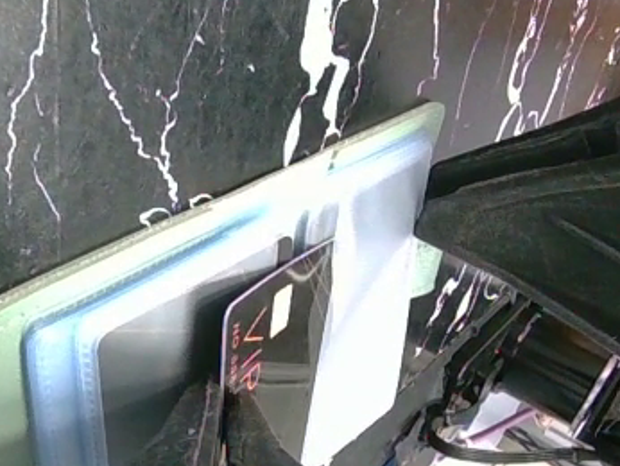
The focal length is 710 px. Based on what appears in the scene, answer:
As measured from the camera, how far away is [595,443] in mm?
422

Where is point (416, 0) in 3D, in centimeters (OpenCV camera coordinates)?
(2.5, -5.5, 17.8)

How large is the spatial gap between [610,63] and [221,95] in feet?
1.012

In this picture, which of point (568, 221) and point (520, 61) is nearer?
point (568, 221)

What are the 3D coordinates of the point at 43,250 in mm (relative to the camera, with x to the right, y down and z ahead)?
(-42, 3, 107)

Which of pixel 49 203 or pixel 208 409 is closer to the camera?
pixel 49 203

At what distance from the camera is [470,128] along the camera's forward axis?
0.249 m

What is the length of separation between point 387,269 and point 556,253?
0.046 m

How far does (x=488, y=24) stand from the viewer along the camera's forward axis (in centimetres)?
22.3

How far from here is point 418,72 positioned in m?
0.196

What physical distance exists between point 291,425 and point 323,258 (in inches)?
1.93

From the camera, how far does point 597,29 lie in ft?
1.083

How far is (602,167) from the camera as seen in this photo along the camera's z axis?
0.187 m

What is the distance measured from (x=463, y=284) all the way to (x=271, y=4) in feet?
0.749

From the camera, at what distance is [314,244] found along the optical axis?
17.4 cm

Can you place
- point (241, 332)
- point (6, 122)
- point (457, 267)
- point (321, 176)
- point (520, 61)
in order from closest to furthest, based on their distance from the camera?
point (6, 122)
point (241, 332)
point (321, 176)
point (520, 61)
point (457, 267)

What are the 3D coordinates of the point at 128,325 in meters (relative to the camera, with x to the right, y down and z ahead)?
(-0.034, 0.017, 0.126)

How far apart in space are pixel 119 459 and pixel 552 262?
0.425ft

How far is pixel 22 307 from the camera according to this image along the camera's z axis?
0.105 meters

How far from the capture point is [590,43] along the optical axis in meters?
0.333

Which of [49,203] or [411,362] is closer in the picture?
[49,203]

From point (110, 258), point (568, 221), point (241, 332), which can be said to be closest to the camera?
point (110, 258)

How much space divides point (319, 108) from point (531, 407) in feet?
1.218
